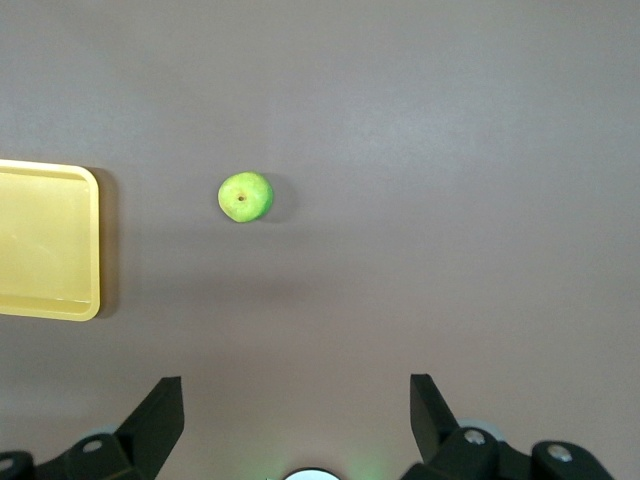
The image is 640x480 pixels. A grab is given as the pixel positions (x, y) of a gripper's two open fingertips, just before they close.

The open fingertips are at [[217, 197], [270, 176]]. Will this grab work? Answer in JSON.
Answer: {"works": true}

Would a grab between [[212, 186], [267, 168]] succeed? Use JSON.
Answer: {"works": false, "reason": "slips"}

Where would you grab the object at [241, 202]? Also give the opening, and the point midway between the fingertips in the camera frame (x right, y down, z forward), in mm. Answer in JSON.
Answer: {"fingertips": [[238, 168], [256, 224]], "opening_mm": 90, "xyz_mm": [-116, -70, 604]}

